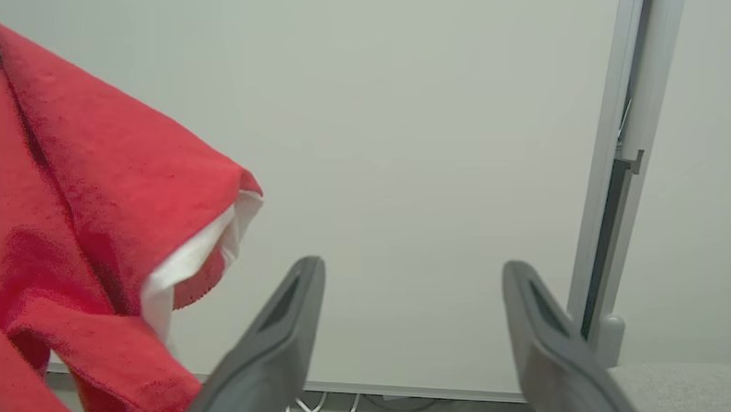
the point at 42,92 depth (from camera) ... 17.2 cm
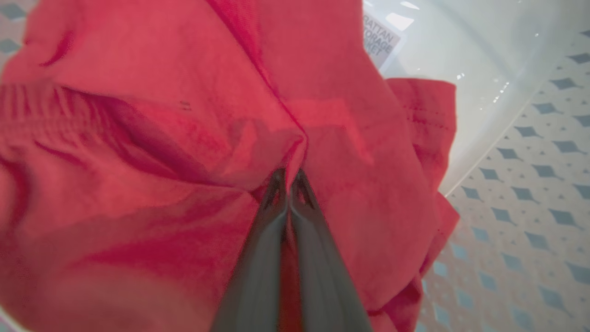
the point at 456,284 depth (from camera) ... 18.8 cm
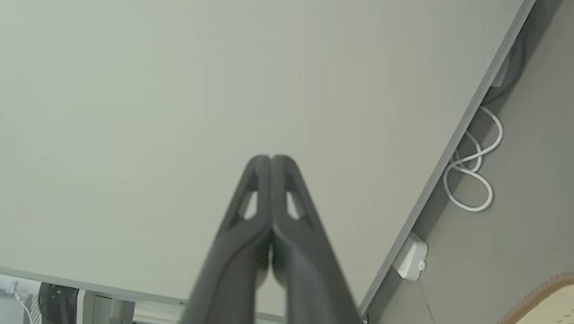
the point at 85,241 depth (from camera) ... 85.7 cm
